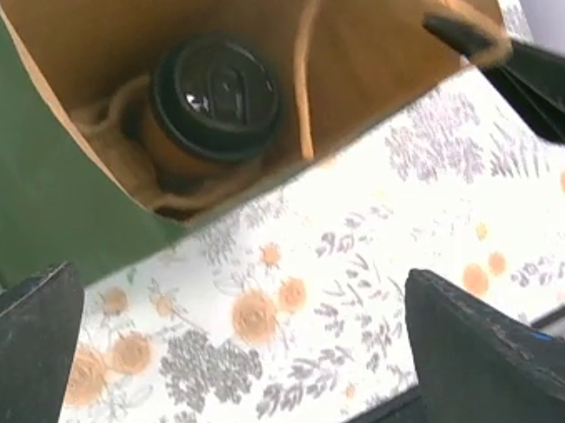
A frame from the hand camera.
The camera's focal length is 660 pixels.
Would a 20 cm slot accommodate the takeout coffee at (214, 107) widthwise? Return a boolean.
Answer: True
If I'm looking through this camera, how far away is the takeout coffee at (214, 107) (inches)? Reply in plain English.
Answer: In this image, the depth of the takeout coffee at (214, 107) is roughly 15.7 in.
